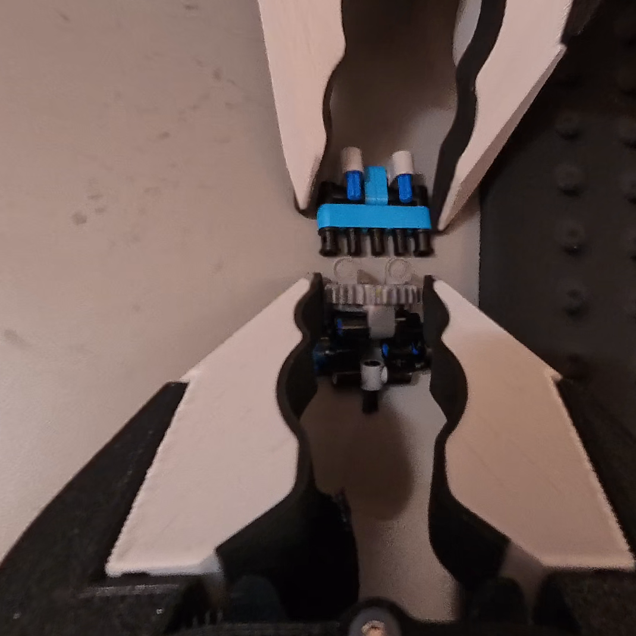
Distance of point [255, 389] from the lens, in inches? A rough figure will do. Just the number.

4

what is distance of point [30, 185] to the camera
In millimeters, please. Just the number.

156

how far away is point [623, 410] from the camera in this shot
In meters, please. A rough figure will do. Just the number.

0.14

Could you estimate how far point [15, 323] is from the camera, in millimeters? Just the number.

147

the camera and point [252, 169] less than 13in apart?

yep

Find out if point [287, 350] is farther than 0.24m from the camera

nope

